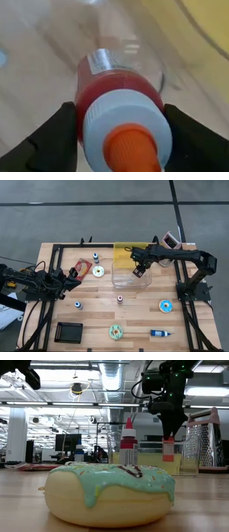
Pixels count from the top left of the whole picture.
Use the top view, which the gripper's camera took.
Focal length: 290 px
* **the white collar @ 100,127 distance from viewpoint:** 8.4 cm.
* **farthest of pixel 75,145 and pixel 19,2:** Pixel 19,2.
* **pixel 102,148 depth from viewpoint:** 8.4 cm.
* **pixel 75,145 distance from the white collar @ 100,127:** 1.0 cm.
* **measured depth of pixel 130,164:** 7.2 cm.
